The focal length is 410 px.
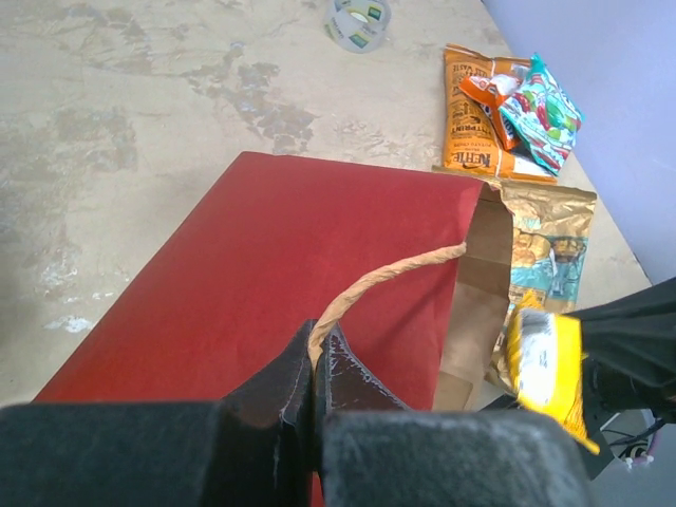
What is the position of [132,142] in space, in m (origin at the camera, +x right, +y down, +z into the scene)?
(-0.233, -0.127, 0.451)

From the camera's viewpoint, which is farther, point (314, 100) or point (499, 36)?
point (499, 36)

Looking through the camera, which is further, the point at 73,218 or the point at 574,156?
the point at 574,156

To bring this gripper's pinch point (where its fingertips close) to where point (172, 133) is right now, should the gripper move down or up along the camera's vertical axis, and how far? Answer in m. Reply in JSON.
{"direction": "up", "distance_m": 0.168}

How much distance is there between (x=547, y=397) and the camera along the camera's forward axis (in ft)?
0.778

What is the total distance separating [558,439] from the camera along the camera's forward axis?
0.034 metres

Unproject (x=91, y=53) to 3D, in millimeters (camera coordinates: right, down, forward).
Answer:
(-291, -235, 469)

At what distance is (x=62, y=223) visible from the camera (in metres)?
0.396

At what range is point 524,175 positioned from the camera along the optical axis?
0.588 m

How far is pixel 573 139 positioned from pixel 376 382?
2.115 feet

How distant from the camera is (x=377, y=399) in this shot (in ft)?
0.264

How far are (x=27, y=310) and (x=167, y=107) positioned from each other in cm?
26.4

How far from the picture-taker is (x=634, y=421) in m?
0.573

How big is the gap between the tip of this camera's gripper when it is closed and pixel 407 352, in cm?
3.4

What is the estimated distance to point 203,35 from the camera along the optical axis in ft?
1.759

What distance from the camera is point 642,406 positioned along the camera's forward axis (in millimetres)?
515

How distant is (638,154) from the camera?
0.713 m

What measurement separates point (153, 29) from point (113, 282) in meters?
0.334

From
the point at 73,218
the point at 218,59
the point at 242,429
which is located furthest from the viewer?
the point at 218,59

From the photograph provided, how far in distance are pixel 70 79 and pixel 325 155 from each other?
30.1 centimetres

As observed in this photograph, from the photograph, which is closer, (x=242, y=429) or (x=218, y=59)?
(x=242, y=429)

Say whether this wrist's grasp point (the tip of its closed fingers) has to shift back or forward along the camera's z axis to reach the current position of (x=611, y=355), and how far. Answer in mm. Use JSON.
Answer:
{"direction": "forward", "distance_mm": 132}

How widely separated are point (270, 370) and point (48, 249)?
0.392 meters

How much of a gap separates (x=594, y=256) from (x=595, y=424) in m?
0.277

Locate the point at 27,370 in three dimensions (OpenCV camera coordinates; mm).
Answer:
(-269, 97, 346)

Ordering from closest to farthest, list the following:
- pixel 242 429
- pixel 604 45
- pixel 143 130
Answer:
pixel 242 429, pixel 143 130, pixel 604 45

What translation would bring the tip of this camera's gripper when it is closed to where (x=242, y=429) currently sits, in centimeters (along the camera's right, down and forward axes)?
(-0.2, -0.8, -10.8)
